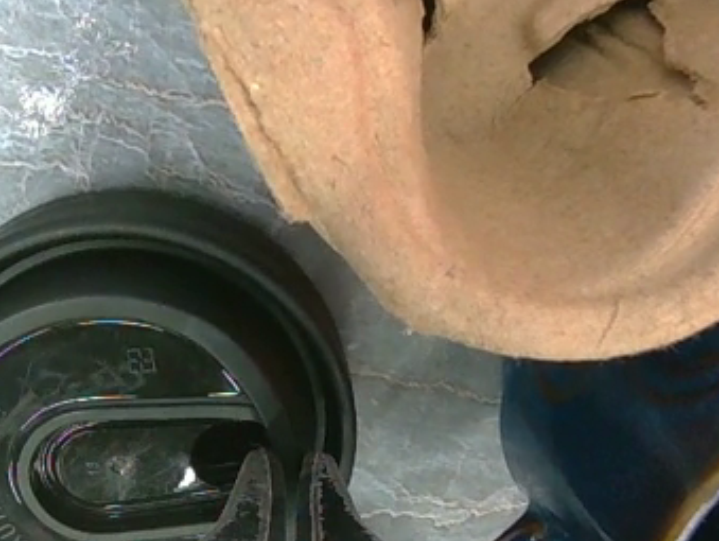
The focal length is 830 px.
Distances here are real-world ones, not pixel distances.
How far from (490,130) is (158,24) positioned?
0.07m

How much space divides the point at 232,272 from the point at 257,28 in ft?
0.23

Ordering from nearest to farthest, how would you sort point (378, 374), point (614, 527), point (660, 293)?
point (660, 293)
point (614, 527)
point (378, 374)

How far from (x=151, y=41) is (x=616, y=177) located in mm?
90

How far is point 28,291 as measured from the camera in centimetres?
13.6

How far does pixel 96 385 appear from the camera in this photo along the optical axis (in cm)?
14.0

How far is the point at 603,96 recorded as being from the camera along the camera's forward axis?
0.406 feet

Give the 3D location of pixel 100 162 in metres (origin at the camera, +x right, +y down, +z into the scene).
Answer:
(-0.050, -0.021, 0.161)

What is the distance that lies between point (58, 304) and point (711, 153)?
0.10m

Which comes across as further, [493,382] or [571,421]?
[493,382]

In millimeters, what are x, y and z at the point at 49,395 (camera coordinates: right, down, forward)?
(-54, 22, 139)

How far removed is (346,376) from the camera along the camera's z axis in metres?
0.16

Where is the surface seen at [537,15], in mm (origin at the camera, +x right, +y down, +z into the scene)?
(26, -38, 130)

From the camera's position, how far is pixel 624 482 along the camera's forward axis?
0.12 meters

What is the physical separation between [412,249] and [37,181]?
0.10 m

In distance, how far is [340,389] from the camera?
0.515 ft

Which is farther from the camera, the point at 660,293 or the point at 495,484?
the point at 495,484

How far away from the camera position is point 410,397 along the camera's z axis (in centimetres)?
18.8

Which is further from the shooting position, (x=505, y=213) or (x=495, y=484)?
(x=495, y=484)

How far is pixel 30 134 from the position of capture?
0.16m

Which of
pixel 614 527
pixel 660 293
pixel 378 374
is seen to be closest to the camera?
pixel 660 293

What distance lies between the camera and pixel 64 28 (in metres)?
0.15
